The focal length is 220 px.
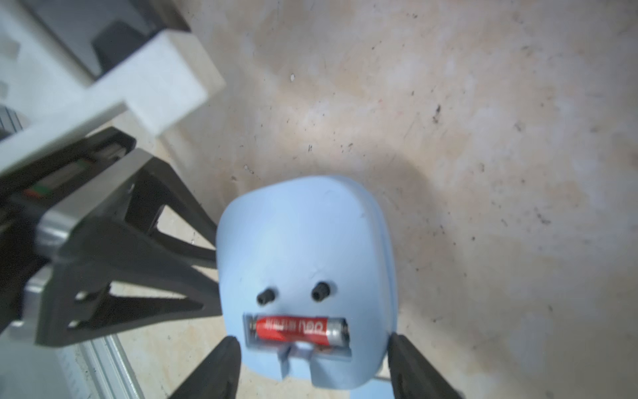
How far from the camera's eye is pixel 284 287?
102mm

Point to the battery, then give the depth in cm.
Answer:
[300,329], 9.8 cm

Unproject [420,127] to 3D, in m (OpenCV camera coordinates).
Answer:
(0.055, -0.041, 0.115)

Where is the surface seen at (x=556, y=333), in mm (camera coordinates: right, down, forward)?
(103, 48, 95)

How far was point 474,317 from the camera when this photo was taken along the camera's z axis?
0.11 metres

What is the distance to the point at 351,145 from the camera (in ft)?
0.43

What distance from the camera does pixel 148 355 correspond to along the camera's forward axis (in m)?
0.22

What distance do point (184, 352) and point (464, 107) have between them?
0.869 ft

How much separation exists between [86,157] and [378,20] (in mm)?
158

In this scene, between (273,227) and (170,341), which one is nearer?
(273,227)

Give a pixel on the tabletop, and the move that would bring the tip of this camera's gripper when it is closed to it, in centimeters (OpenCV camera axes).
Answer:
(483, 137), offset (7.8, -8.3, 0.9)

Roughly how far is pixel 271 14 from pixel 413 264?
0.17 m

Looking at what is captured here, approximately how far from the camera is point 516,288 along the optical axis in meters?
0.10

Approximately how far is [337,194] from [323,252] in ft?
0.08

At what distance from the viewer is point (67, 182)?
0.283ft

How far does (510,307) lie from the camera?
10.1cm

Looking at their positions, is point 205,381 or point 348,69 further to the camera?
point 348,69

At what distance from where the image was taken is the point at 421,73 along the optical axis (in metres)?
0.11

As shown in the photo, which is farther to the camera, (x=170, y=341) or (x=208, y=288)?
(x=170, y=341)
